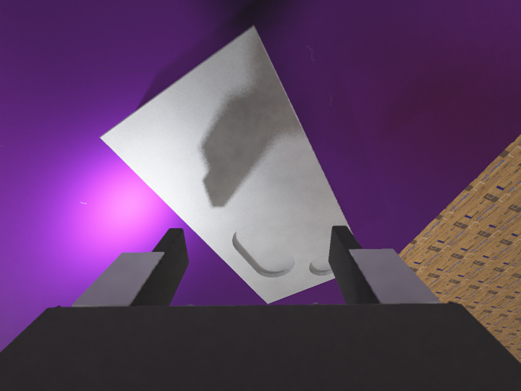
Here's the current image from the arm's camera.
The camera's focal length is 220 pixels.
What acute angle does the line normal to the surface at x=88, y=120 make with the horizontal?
About 90 deg.
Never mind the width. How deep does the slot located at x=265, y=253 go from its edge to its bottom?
About 0.004 m.
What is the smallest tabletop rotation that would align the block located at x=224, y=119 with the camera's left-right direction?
About 60 deg.
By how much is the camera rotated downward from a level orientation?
About 57 deg.
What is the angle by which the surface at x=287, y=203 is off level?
About 0 deg.
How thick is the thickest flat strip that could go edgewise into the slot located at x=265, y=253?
About 0.030 m.
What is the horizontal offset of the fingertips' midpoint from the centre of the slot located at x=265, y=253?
About 0.034 m.
